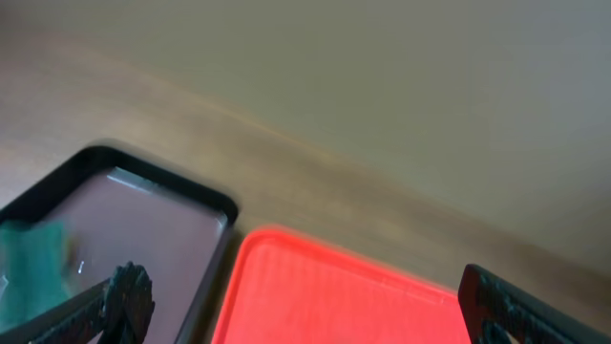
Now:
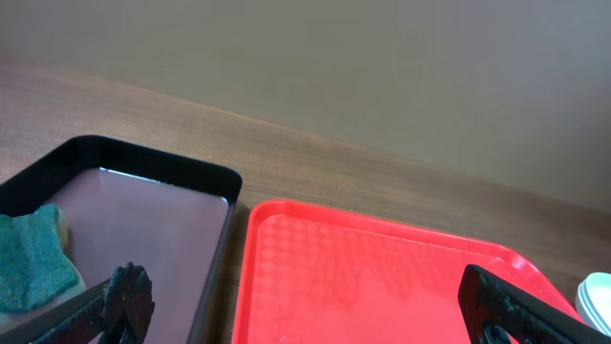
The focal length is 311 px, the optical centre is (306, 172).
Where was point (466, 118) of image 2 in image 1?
[474, 162]
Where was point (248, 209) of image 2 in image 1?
[241, 236]
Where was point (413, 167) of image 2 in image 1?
[412, 199]
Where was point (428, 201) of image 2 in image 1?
[417, 240]
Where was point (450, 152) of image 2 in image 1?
[452, 189]
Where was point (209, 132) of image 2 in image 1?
[219, 139]
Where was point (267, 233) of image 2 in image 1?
[254, 264]
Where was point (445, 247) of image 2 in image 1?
[421, 296]
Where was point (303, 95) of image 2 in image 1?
[317, 112]
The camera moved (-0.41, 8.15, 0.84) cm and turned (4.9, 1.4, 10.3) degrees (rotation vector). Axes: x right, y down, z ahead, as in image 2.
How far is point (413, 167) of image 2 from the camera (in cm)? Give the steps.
In image 1: (412, 199)
Lens distortion: small
With the camera's turn undone = (412, 199) rotated by (-4.9, -1.4, -10.3) degrees = (410, 207)
Disparity in y = 207 - 167 = 40 px
Pixels from centre = 207 - 172 = 35 px
Depth = (focal length * move down - pixels from centre * move ahead) / disparity = (311 * 8.15 - 35 * 0.84) / 40 = (2534.65 - 29.4) / 40 = 2505.25 / 40 = 62.6 cm
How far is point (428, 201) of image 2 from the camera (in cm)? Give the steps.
In image 1: (417, 240)
Lens distortion: small
With the camera's turn undone = (417, 240) rotated by (-4.9, -1.4, -10.3) degrees = (423, 247)
Disparity in y = 247 - 201 = 46 px
Pixels from centre = 247 - 172 = 75 px
Depth = (focal length * move down - pixels from centre * move ahead) / disparity = (311 * 8.15 - 75 * 0.84) / 46 = (2534.65 - 63) / 46 = 2471.65 / 46 = 53.7 cm
